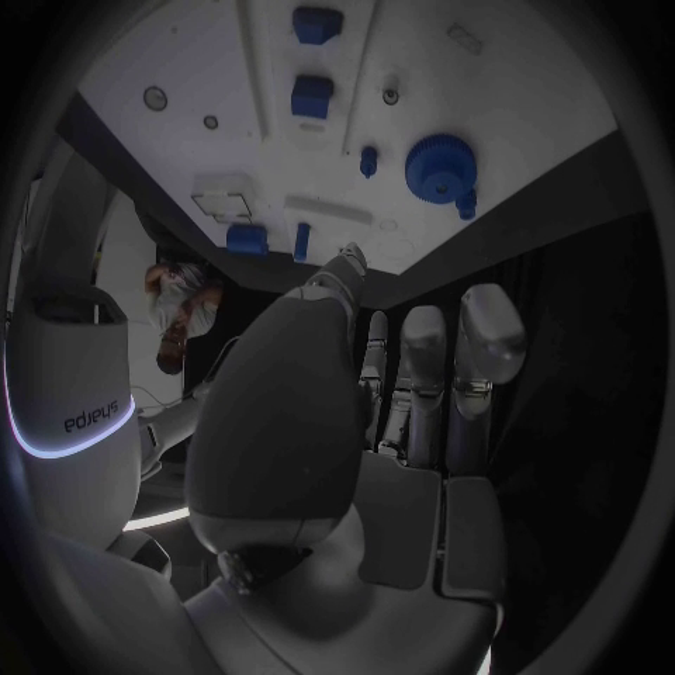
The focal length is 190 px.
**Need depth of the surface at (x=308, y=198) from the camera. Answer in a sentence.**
The image puts the surface at (x=308, y=198) at a depth of 7.7 inches.

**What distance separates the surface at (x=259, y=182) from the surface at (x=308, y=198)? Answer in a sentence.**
The vector from the surface at (x=259, y=182) to the surface at (x=308, y=198) has a length of 2.3 inches.

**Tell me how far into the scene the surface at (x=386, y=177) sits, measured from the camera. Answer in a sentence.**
Relative to the camera, the surface at (x=386, y=177) sits at a depth of 5.9 inches.

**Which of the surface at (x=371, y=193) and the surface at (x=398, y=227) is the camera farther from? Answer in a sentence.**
As for the surface at (x=371, y=193) and the surface at (x=398, y=227), the farther away is the surface at (x=398, y=227).

